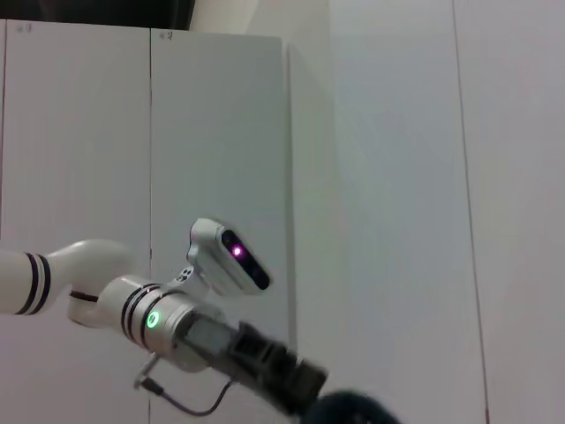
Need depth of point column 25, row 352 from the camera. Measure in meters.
1.4
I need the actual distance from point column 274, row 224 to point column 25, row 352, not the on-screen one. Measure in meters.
0.7
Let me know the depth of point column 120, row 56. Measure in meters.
1.5
